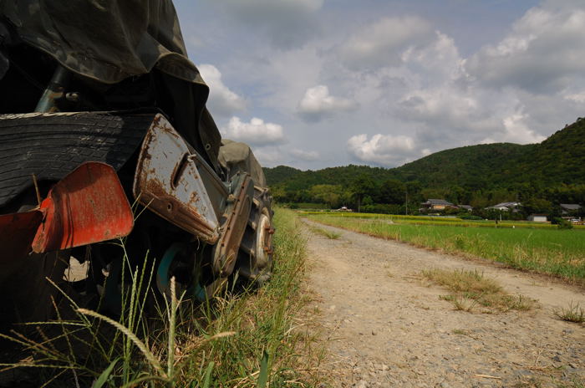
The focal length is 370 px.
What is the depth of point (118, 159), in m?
1.02
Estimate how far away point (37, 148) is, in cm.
98.3
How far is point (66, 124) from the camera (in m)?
1.02
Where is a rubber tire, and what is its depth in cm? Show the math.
Pixel: (257, 240)
Edges: (253, 281), (263, 188)
Size in pixels = √((263 − 253)² + (281 − 188)²) = 94 px
True size ≈ 55.9 cm
Depth = focal length × true size ÷ size in pixels = 370 × 55.9 ÷ 94 = 220.0 cm
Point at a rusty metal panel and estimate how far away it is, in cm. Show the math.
Pixel: (173, 181)
Edges: (148, 131), (208, 242)
Size in pixels = √((208 − 148)² + (242 − 131)²) = 126 px
True size ≈ 38.6 cm
Depth = focal length × true size ÷ size in pixels = 370 × 38.6 ÷ 126 = 113.3 cm
